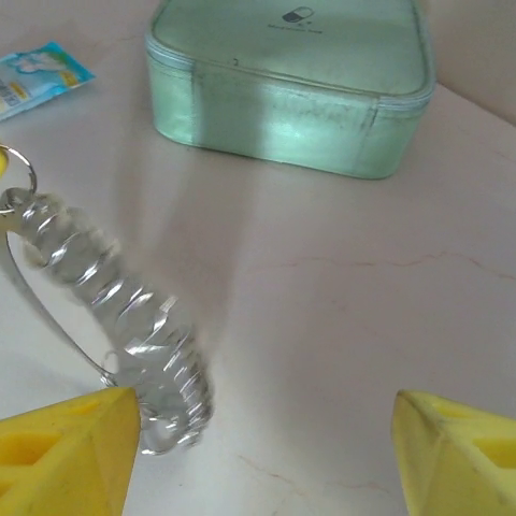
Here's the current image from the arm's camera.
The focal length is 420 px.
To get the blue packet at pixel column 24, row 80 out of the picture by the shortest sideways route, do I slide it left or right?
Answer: left
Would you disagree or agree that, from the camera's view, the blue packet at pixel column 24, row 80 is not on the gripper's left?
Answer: disagree
